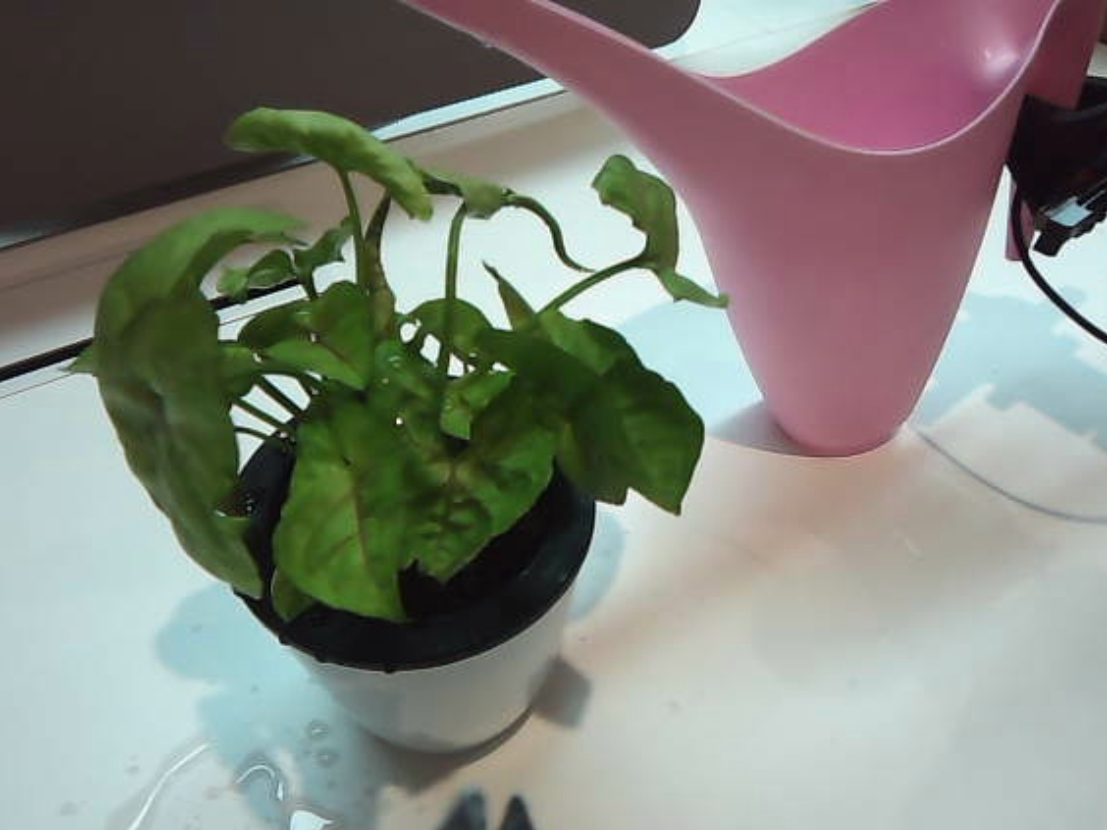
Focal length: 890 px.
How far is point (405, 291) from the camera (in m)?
0.600
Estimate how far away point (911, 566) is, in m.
0.464
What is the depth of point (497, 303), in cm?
59.6
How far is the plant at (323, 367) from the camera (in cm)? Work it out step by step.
Real size ≈ 15.4 cm
Opposite edges: (94, 333), (701, 424)
Size in pixels = √((701 − 94)² + (424 − 333)²) = 614 px
Distance from the camera = focal length × real size ÷ size in pixels = 890 × 15.4 ÷ 614 = 22.3 cm
